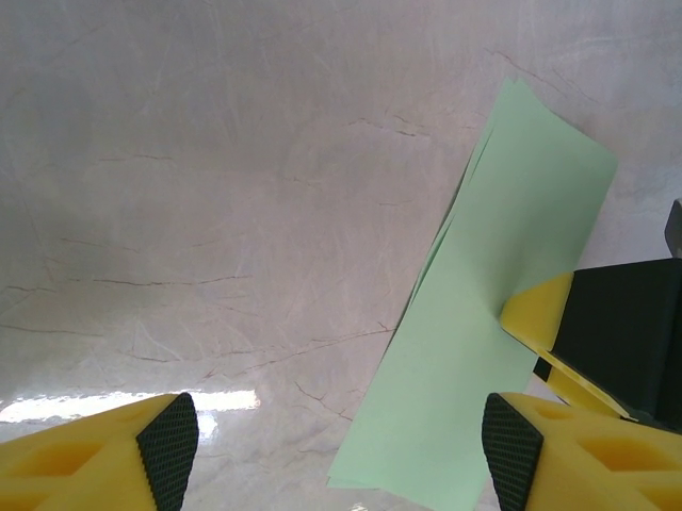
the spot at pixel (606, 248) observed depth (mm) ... 290
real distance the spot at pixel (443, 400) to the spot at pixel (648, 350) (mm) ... 97
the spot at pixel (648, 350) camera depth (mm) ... 147
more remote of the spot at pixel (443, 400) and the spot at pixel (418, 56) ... spot at pixel (443, 400)
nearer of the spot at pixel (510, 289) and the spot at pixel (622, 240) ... spot at pixel (510, 289)
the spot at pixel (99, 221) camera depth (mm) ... 105
